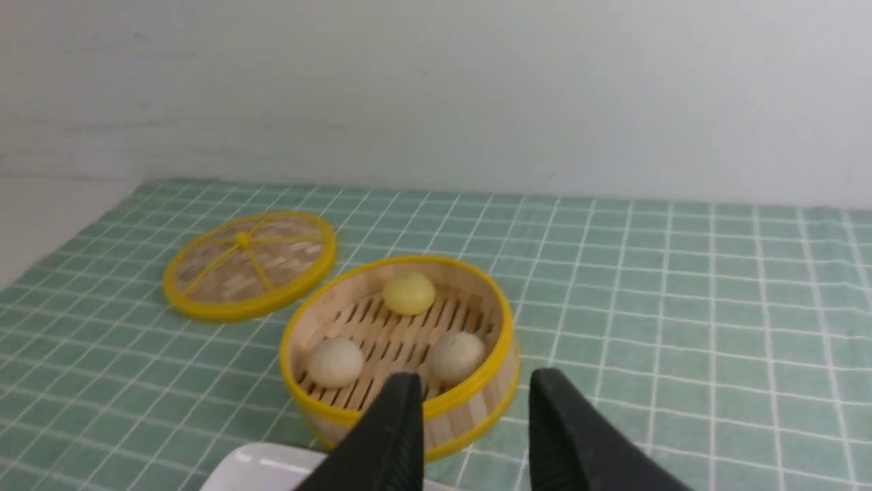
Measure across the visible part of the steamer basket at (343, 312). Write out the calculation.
Actual size ≈ 20.2 cm
Edge pixels: (289, 390), (512, 334)
Apparent size = √((512 − 289)² + (390 − 334)²) = 230 px
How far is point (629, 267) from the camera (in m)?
0.705
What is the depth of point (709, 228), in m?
0.739
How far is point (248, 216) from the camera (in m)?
0.966
